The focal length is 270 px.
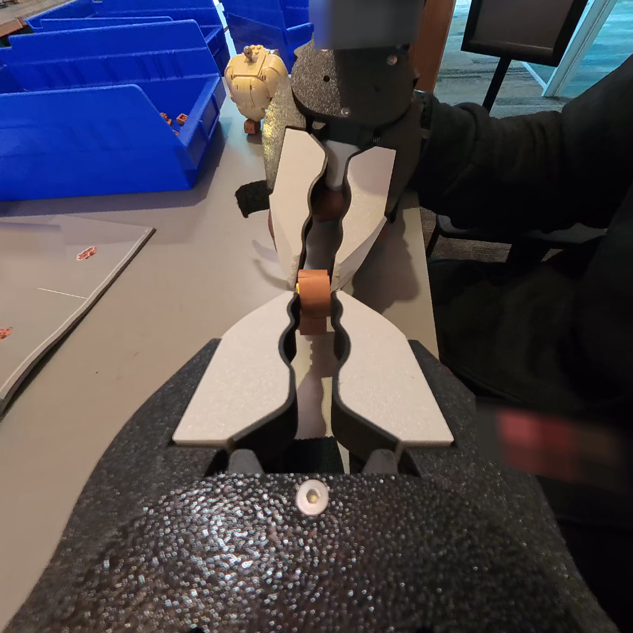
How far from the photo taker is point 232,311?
8.60 inches

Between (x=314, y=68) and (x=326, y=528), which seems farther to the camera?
(x=314, y=68)

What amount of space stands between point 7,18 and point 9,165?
217.3cm

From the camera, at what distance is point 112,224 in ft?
0.934

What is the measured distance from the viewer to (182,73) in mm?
370

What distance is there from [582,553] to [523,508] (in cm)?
22.1

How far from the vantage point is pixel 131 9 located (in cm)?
58.2

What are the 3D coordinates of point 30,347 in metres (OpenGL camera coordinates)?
(-0.220, -0.024, -0.204)

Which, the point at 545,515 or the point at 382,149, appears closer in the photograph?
the point at 545,515

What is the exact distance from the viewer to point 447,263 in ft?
1.379

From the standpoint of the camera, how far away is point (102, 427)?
0.571ft

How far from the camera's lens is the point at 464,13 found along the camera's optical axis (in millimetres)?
3143

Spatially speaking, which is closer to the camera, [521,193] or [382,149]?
[382,149]

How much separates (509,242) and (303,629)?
0.492 meters

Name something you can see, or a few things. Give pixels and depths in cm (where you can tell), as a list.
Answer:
- grey worktop [154,325]: 21.5 cm
- grey mat [51,291]

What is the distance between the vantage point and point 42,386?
7.56 inches

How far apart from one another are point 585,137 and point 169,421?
38.9 centimetres

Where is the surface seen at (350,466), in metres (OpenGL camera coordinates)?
(0.020, -0.087, -0.154)
